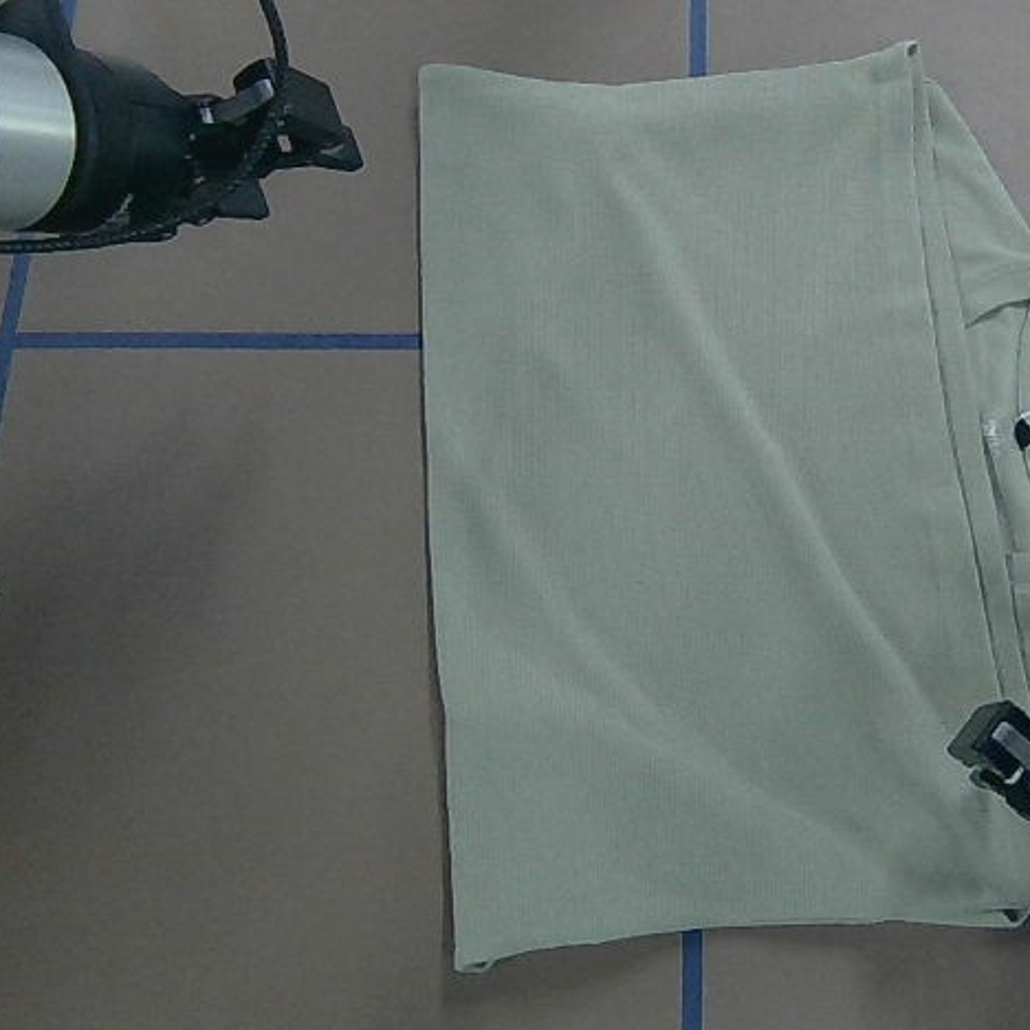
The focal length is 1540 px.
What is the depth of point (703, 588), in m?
0.833
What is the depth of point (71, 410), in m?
0.881
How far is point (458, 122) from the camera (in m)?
0.931
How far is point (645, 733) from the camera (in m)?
0.789
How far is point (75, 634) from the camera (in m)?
0.828
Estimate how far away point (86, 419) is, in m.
0.876
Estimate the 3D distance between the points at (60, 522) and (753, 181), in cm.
44.5
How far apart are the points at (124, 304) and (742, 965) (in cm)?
51.9
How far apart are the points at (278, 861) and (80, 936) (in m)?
0.101
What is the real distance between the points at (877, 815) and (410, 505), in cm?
30.9
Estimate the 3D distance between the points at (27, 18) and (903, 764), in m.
0.527
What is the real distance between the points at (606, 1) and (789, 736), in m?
0.491
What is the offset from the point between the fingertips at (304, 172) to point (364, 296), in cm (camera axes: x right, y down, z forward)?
-0.2, 4.2, 13.4
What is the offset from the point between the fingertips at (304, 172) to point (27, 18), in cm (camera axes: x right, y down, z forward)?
-7.1, -2.9, -14.7
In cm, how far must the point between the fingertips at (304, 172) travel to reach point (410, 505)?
19.1
